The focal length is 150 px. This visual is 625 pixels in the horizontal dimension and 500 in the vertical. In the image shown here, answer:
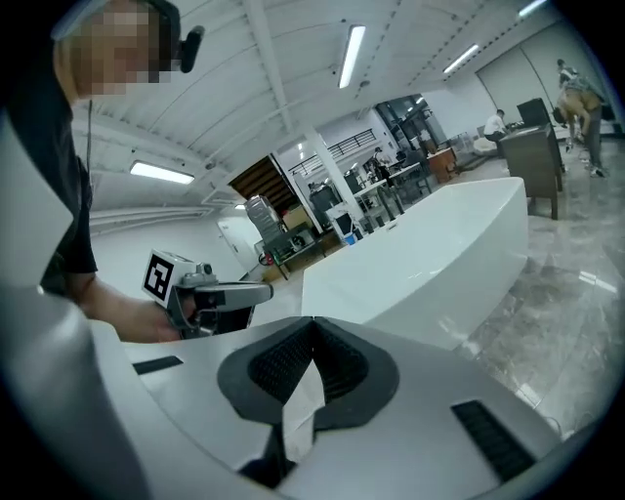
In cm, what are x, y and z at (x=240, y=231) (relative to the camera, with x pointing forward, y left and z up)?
(547.0, 289.4, 52.6)

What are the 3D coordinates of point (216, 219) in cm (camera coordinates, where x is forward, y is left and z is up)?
(446.2, 332.4, 88.5)

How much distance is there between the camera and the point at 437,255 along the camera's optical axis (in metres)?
0.470

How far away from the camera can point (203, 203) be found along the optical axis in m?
3.193

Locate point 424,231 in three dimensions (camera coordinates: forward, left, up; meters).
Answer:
(0.677, -0.581, 0.070)

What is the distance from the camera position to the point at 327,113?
2775mm

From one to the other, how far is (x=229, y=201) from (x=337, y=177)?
135.91 inches

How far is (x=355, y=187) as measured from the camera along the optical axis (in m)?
3.244

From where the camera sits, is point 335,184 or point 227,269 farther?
point 227,269

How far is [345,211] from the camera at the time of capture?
2766 mm

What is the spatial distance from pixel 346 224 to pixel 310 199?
4.069ft

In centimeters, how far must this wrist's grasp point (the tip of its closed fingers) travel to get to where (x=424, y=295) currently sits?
49.8

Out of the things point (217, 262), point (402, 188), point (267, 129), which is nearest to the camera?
point (267, 129)

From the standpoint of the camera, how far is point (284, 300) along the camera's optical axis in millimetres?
2395

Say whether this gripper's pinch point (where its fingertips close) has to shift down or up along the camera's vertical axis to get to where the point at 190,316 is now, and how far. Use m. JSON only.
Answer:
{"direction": "down", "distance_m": 0.041}

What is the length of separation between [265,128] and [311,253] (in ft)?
9.494

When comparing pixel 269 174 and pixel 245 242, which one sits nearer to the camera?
pixel 269 174

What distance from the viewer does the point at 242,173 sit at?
3483 mm

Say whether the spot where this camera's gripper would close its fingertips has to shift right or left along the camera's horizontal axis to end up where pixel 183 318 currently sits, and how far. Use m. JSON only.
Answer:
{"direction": "left", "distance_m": 0.153}

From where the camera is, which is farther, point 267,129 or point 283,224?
point 283,224

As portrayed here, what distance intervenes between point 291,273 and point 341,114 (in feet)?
13.268

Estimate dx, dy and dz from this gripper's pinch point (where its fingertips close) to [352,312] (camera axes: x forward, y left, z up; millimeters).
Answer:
(377, -139, -184)

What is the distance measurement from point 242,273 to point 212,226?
1824 millimetres

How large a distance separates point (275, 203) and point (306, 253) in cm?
231.4

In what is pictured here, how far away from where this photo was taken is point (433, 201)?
0.940 m

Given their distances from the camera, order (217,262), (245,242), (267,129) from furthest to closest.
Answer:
(245,242) > (217,262) > (267,129)

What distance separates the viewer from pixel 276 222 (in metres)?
3.621
